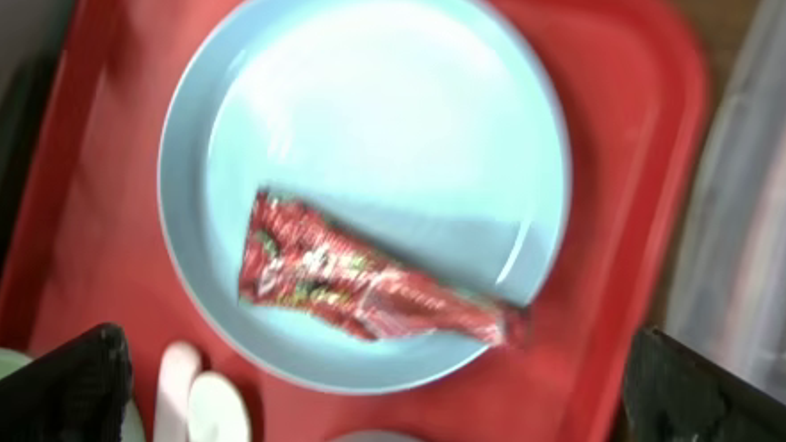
### Along the approach direction, how far is the plate seen at <364, 98> past the fingertips, in centimeters? Leave out the unit.
17.7

### Verify: TCP axis passes within 1 cm of the plate seen at <364, 98>. (Y/N)
N

